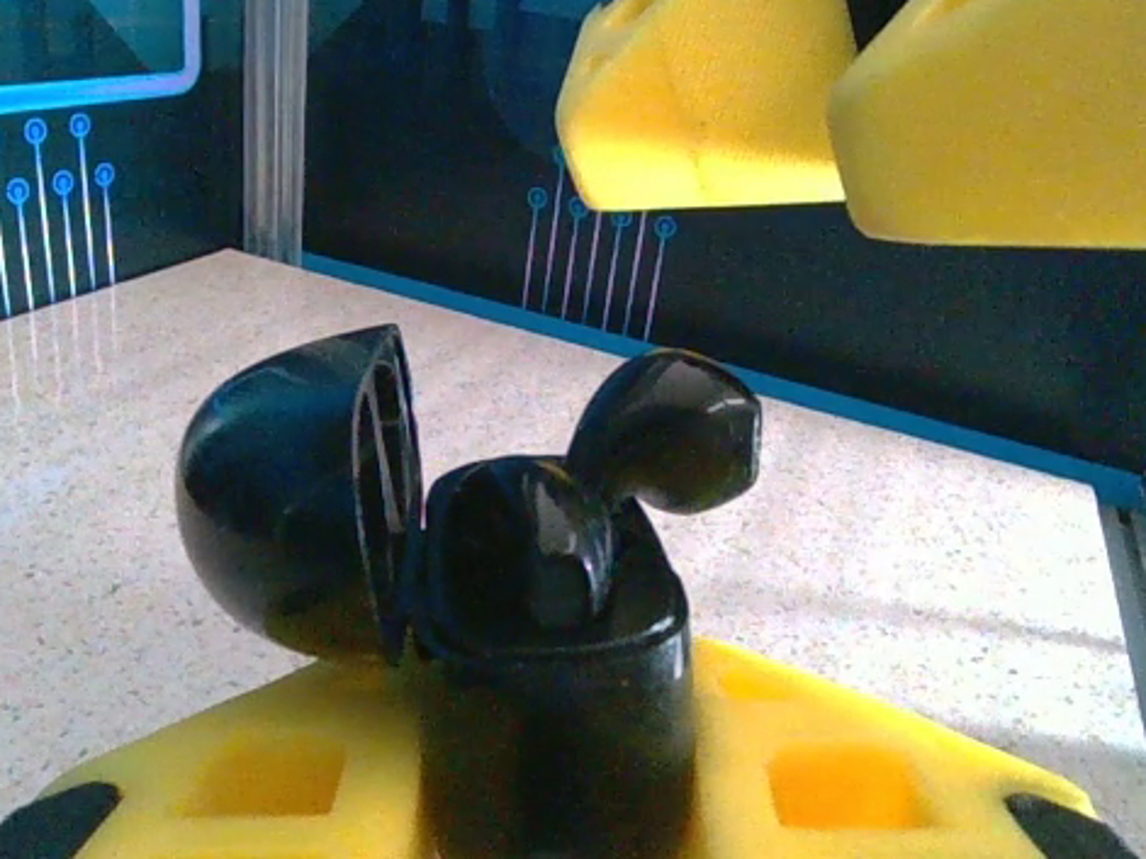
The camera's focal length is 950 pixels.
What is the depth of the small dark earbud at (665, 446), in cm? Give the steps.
Real size ≈ 1.4 cm
Edge pixels: (655, 507), (681, 354)
Size in pixels = sqrt((681 - 655)^2 + (507 - 354)^2) = 155 px
Distance from the camera = focal length * real size / size in pixels = 950 * 1.4 / 155 = 8.6 cm
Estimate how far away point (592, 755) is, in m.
0.060
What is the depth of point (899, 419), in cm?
69.0
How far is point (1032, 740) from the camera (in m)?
0.384
